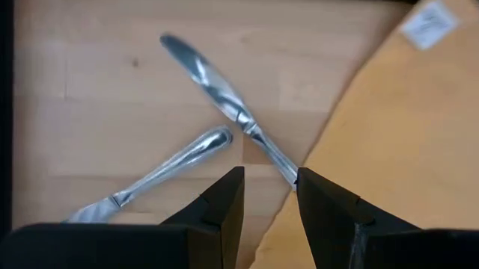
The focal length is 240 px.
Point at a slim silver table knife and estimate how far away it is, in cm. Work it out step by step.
Location: (205, 75)
Opposite edges: (226, 114), (242, 100)
Span in the image = sqrt((242 - 226)^2 + (114 - 100)^2) = 21 px
Real span ≈ 1.9 cm
Distance = focal length * real span / span in the image = 240 * 1.9 / 21 = 21.7 cm
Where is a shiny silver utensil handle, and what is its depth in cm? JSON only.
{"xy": [287, 167], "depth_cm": 21.2}
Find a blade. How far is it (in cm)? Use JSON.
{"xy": [97, 212], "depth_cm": 20.7}
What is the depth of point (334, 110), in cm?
21.2
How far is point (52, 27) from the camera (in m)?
0.198
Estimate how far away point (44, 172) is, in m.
0.204
